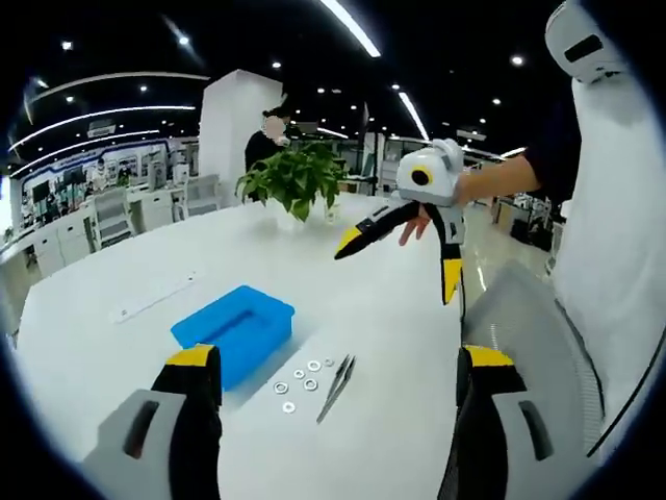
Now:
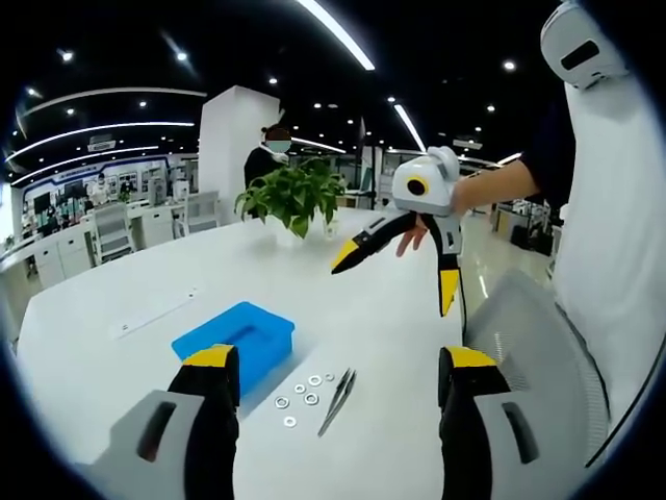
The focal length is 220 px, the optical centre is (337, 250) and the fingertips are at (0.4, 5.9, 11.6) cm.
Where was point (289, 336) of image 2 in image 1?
[289, 321]
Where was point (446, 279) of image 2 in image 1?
[449, 269]
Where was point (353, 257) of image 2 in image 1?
[356, 244]
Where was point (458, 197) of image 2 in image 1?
[461, 189]
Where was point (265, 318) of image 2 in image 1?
[265, 302]
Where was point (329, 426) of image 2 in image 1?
[327, 412]
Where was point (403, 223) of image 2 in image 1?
[406, 212]
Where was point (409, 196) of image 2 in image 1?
[413, 186]
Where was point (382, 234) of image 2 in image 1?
[385, 222]
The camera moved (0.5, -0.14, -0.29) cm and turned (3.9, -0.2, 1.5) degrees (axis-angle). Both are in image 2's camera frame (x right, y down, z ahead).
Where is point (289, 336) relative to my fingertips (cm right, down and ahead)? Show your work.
Same point in image 1: (289, 321)
Lens distortion: small
Without the rotation = (289, 321) rotated by (-3.9, 0.2, -1.5) degrees = (291, 339)
Parallax in y = 339 - 336 = 3 px, too small to triangulate
Depth: about 31.3 cm
Right of the camera: about -7.3 cm
Down from the camera: about 13.2 cm
From the fingertips = (right, down, depth) - fingertips = (-7.3, 13.2, 31.3) - (0.4, 5.9, 11.6) = (-7.7, 7.3, 19.7) cm
If I closed now, would that point be between the fingertips? no
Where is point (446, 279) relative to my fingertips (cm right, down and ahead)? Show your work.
Same point in image 1: (449, 269)
Lens distortion: small
Without the rotation = (449, 269) rotated by (-3.9, 0.2, -1.5) degrees = (452, 281)
Parallax in x = 452 - 446 = 6 px, too small to triangulate
Depth: about 23.7 cm
Right of the camera: about 13.0 cm
Down from the camera: about 3.4 cm
From the fingertips = (right, down, depth) - fingertips = (13.0, 3.4, 23.7) - (0.4, 5.9, 11.6) = (12.6, -2.5, 12.1) cm
If I closed now, would that point be between the fingertips? no
